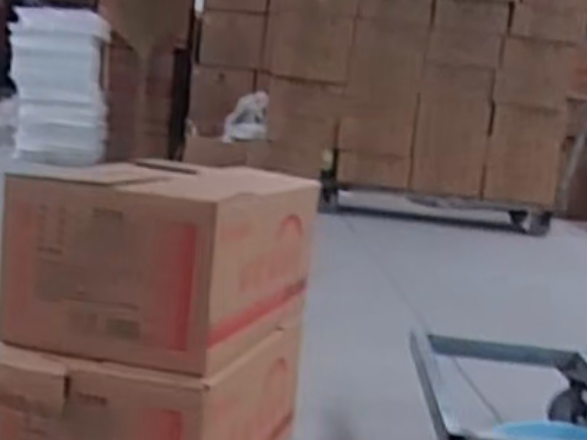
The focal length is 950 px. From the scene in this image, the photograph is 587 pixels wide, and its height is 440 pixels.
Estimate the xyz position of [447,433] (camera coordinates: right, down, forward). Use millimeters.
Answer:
(284, 392, 1736)

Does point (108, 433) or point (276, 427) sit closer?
point (108, 433)

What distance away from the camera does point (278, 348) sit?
6.560ft

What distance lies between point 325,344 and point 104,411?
3.548 feet

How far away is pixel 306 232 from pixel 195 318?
0.533 metres

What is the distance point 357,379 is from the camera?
2.573m

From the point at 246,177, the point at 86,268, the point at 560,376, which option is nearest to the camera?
the point at 86,268

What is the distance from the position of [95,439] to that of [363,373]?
1.095m

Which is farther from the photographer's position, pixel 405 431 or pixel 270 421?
pixel 405 431

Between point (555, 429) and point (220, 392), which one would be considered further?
point (555, 429)

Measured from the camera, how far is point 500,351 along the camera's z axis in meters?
2.466

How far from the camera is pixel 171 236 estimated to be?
1.605m

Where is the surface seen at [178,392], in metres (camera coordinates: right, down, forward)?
(-0.196, 0.295, 1.624)

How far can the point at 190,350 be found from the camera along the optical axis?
1.619m

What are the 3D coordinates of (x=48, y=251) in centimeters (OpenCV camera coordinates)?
(-41.8, 5.4, 163.3)

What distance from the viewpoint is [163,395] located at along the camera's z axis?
162.7 cm

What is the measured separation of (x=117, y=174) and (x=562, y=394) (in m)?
1.252

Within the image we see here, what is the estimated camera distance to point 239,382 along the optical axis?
1.759 meters

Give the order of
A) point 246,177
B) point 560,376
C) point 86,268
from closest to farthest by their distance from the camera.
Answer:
point 86,268
point 246,177
point 560,376

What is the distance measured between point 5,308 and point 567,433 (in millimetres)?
1223

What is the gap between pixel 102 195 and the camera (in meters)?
1.613

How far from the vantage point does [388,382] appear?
2606 millimetres

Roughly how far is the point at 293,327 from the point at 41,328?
24.10 inches
